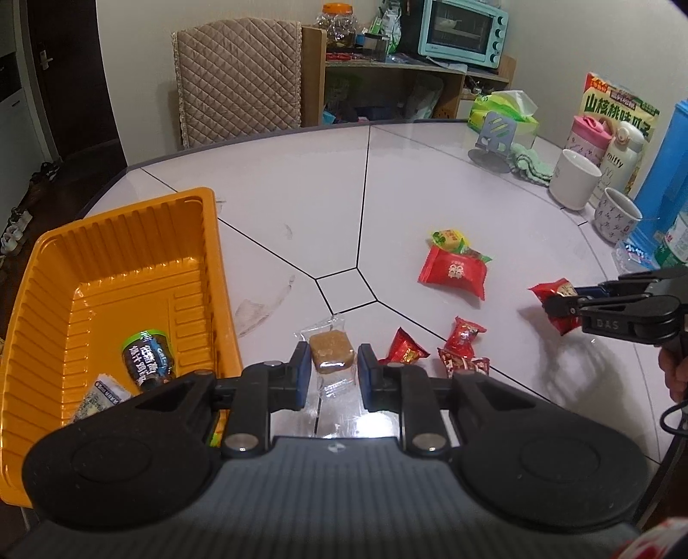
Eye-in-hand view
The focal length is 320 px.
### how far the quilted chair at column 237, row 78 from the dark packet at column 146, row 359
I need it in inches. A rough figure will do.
It comes to 40 in.

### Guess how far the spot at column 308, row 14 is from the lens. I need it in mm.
About 972 mm.

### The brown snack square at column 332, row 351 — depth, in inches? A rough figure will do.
Maybe 6 in.

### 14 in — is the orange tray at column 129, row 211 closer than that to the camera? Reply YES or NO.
YES

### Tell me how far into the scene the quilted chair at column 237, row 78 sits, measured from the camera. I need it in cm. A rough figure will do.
Maybe 90 cm.

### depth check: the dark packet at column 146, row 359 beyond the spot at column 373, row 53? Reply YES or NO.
NO

